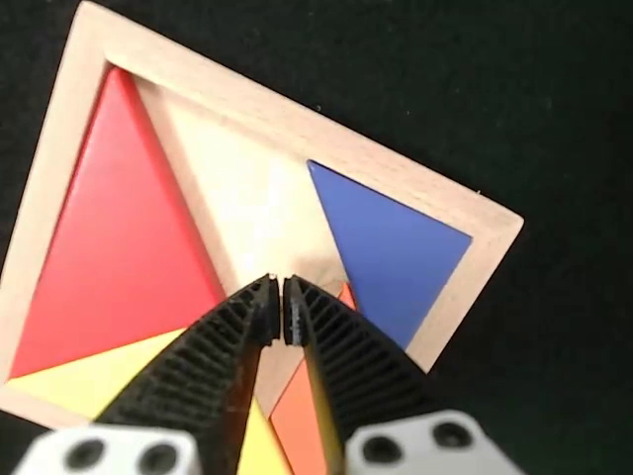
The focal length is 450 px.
(1) Of pixel (275, 379) and pixel (574, 111), which is a longer way from the camera?
Solution: I'd go with pixel (275, 379).
(2) If I'm looking through this camera, how far away is the dark blue triangle at (390, 248)?
Solution: Roughly 127 mm.
(3) Which sits closer to the camera, pixel (269, 407) or pixel (27, 87), in this frame?
Solution: Pixel (27, 87), it seems.
(4) Quick one: depth of the red triangle at (108, 228)?
Solution: The red triangle at (108, 228) sits about 124 mm away.
(5) I need the depth offset of pixel (370, 148) relative to pixel (316, 355), please.
Solution: Pixel (370, 148) is 21 mm farther back.
(6) what is distance of pixel (608, 70) to the camera
Solution: Close to 117 mm.
